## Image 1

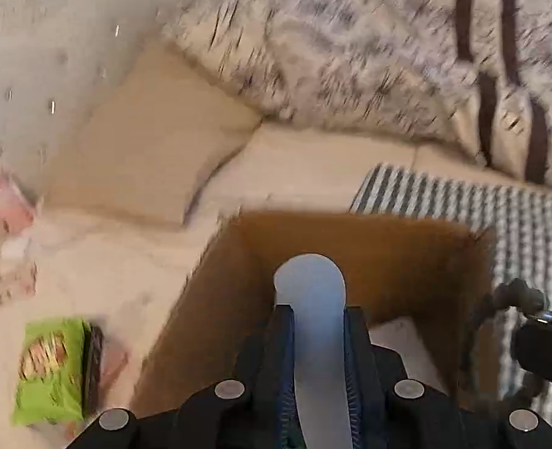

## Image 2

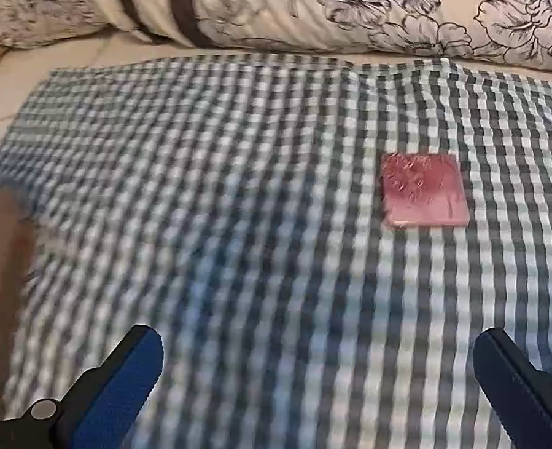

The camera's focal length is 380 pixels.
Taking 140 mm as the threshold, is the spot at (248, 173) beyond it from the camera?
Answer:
yes
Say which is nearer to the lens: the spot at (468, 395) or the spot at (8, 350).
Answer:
the spot at (468, 395)
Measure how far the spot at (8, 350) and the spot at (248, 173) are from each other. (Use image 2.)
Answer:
261 mm
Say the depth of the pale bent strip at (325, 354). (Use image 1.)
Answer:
99 mm
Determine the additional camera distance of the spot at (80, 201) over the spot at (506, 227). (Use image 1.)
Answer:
217 mm
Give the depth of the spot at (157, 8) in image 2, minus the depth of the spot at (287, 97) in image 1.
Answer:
-269 mm
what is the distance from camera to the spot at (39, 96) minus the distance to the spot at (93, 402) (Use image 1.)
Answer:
381 mm
